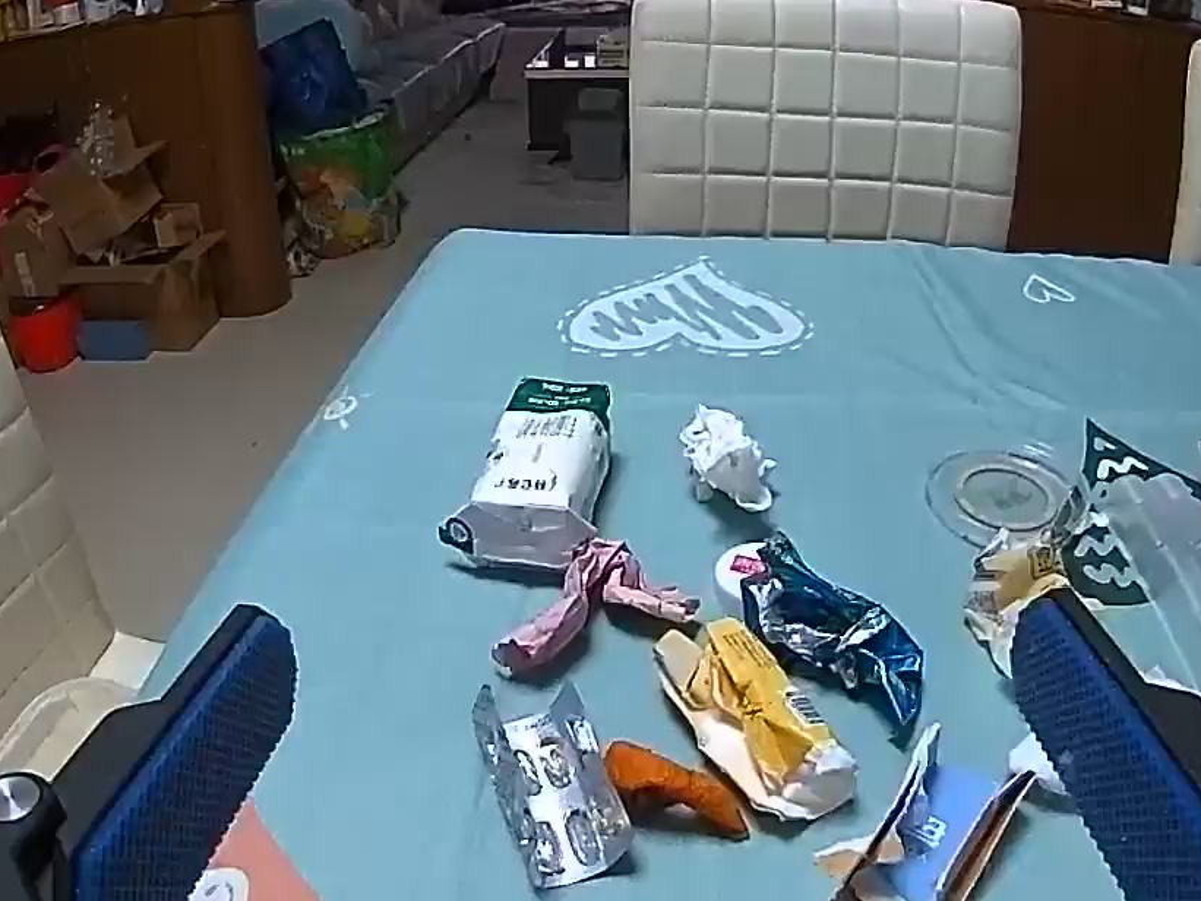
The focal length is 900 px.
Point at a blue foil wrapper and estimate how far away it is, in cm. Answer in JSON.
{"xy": [818, 626], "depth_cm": 33.1}
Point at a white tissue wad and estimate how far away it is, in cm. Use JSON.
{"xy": [721, 449], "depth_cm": 41.1}
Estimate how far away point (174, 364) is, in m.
2.069
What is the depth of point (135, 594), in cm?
135.7
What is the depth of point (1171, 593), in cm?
34.9
